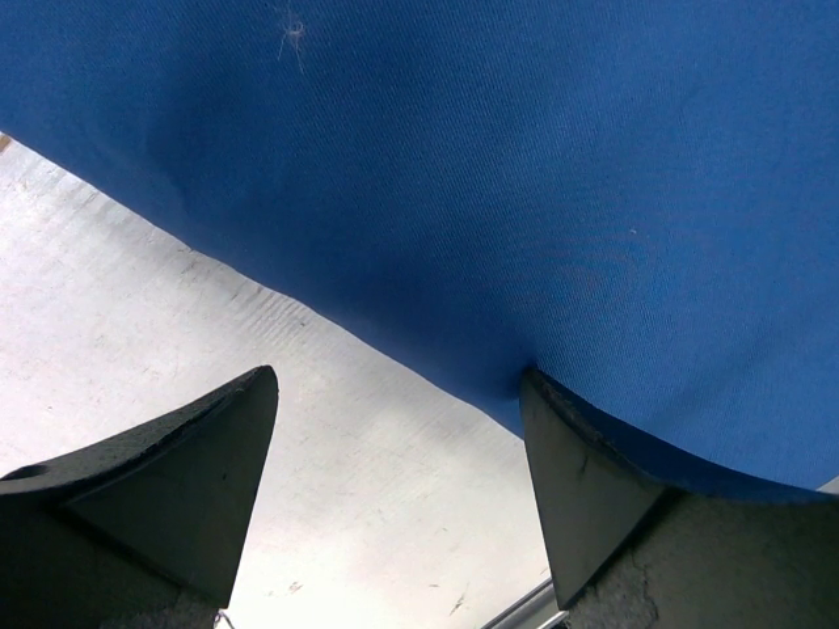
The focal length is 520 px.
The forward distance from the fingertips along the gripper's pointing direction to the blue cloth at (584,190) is 4.0 centimeters.
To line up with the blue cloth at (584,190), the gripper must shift right.
